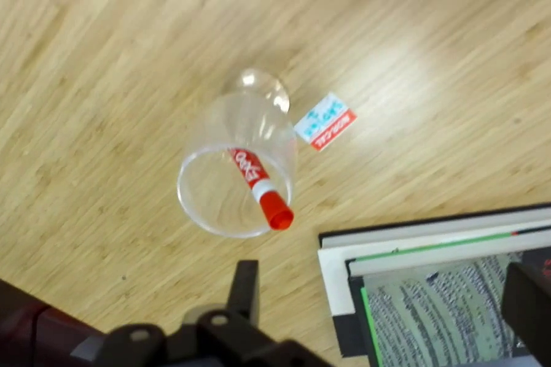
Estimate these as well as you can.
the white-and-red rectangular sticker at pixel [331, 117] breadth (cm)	4
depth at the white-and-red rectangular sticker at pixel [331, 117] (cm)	43
